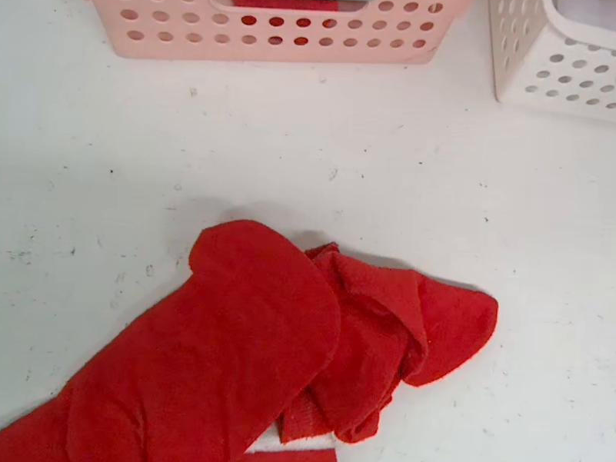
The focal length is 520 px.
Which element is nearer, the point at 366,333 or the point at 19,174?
the point at 366,333

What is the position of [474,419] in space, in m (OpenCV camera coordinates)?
(0.089, 0.093, 0.264)

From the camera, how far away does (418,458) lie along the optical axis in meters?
0.26

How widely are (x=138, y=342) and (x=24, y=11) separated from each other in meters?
0.20

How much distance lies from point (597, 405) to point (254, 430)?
18.7 cm

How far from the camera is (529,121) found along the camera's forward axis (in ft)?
1.08

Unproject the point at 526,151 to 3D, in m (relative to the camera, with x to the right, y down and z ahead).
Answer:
(0.144, -0.049, 0.321)

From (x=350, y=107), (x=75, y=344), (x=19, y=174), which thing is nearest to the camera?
(x=75, y=344)

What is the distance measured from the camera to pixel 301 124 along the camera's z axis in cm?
31.4

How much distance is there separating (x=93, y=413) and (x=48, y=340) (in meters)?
0.04

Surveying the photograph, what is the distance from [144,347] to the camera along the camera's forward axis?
25.7 cm

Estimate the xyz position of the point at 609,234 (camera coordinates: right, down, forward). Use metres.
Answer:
(0.194, 0.002, 0.306)

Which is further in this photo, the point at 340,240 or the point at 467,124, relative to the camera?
the point at 467,124

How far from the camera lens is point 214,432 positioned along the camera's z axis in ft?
0.80

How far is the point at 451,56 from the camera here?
1.120ft

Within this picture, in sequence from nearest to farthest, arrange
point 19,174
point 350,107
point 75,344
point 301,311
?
point 301,311, point 75,344, point 19,174, point 350,107

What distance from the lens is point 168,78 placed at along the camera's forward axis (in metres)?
0.32

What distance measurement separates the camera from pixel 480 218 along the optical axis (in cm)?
30.2

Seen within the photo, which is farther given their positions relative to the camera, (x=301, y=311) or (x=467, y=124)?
(x=467, y=124)

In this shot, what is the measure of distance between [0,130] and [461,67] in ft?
0.88

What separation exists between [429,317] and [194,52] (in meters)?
0.19

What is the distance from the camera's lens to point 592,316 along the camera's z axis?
28.6 centimetres

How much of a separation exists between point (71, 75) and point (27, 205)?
0.243 ft
